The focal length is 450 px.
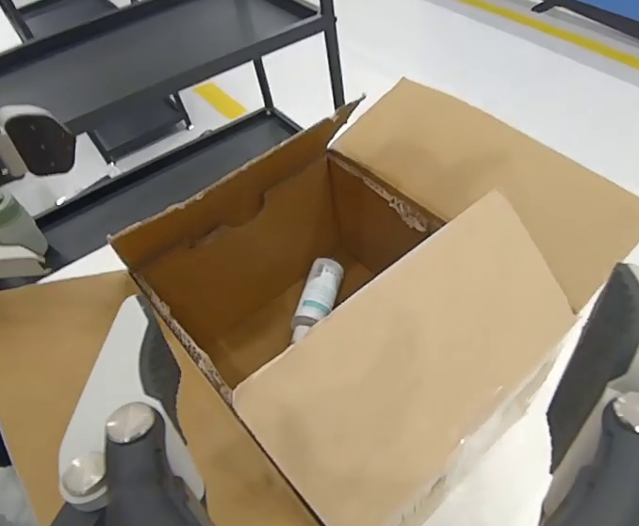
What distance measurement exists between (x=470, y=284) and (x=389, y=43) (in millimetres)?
2264

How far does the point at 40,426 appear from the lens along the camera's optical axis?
0.998 feet

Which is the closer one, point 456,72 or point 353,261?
point 353,261

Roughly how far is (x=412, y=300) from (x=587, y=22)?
265.9 cm

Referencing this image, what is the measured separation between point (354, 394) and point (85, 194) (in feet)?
3.485

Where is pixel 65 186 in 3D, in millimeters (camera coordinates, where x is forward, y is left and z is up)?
(1711, 874, 252)

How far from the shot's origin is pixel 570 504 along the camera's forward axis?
65 millimetres

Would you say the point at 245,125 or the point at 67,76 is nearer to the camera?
the point at 67,76

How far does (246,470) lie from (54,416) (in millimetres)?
125

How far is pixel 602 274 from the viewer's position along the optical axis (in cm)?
32.8

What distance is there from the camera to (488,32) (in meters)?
2.204

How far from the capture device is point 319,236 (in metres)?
0.554

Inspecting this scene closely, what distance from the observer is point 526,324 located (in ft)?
0.970

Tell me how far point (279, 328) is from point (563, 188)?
34.0cm

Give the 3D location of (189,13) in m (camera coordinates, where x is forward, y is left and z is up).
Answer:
(0.955, 0.266, 0.501)

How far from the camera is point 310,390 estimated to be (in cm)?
26.4

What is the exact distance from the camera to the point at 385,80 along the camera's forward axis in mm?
2026

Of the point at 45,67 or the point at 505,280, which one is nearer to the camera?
the point at 505,280

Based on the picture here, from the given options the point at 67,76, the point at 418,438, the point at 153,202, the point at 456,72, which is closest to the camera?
the point at 418,438

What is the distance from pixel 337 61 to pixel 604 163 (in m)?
1.163

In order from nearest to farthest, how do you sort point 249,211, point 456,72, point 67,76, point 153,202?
point 249,211 → point 67,76 → point 153,202 → point 456,72

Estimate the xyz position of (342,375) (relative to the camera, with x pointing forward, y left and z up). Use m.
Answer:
(0.268, -0.013, -0.068)

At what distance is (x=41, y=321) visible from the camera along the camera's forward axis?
357 mm
